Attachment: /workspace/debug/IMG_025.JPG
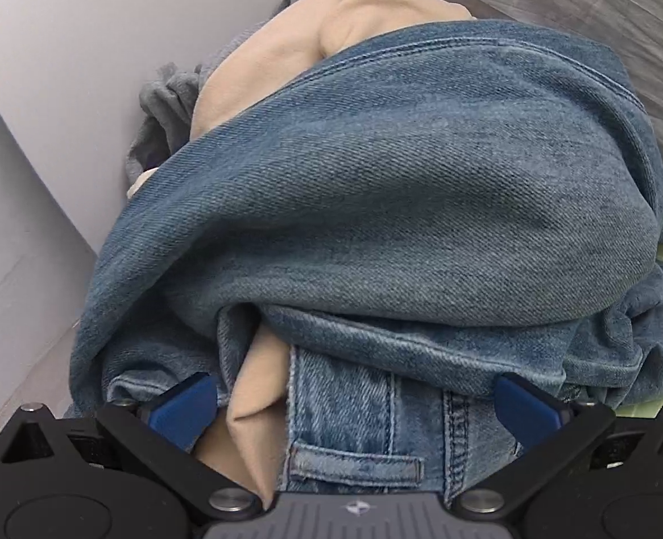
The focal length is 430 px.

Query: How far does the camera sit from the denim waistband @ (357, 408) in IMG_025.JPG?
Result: about 16.4 cm
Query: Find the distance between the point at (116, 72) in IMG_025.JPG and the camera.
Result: about 35.7 cm
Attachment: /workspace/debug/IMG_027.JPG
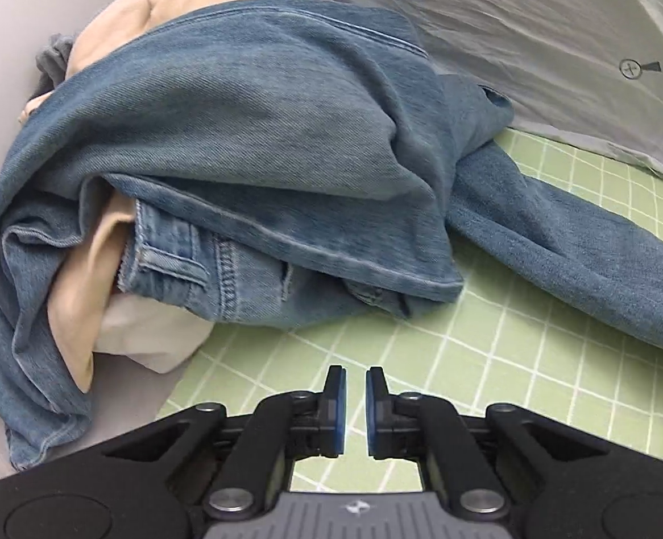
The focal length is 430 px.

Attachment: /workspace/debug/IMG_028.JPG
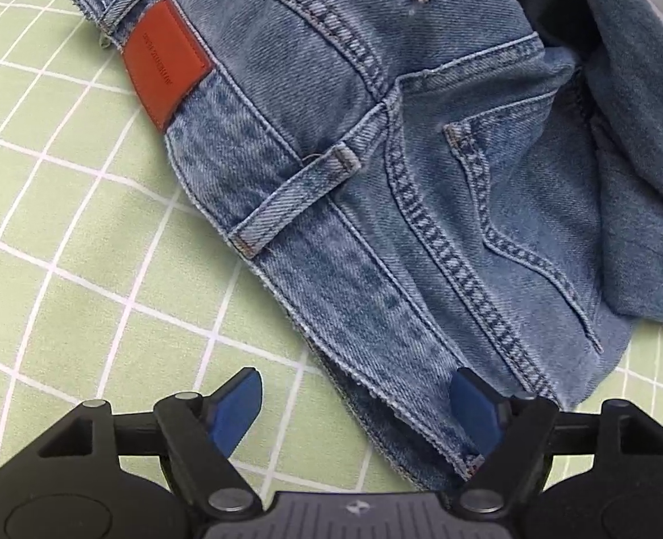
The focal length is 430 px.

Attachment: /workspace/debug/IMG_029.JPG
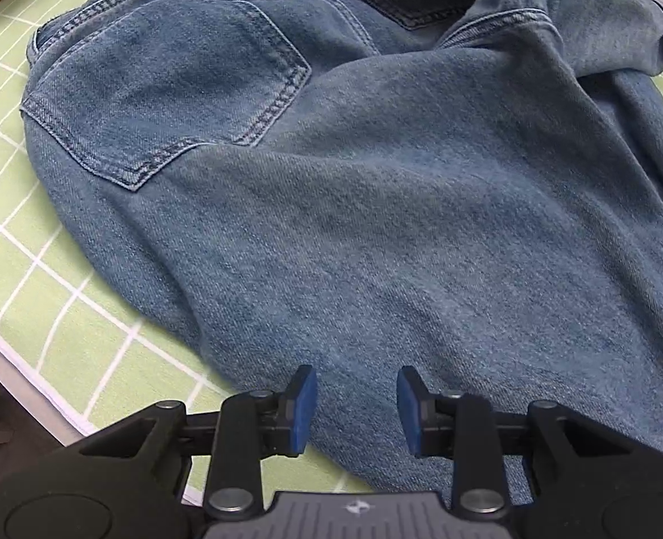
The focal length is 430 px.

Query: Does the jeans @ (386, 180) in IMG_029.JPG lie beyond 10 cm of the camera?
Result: yes
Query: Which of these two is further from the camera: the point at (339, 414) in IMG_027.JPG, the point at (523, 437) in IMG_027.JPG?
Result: the point at (339, 414) in IMG_027.JPG
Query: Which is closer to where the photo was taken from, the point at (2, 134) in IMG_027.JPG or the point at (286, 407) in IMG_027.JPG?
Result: the point at (286, 407) in IMG_027.JPG
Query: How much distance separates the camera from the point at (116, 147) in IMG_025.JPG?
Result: about 38.9 cm
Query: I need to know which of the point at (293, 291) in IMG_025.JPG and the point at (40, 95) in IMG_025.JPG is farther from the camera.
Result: the point at (40, 95) in IMG_025.JPG
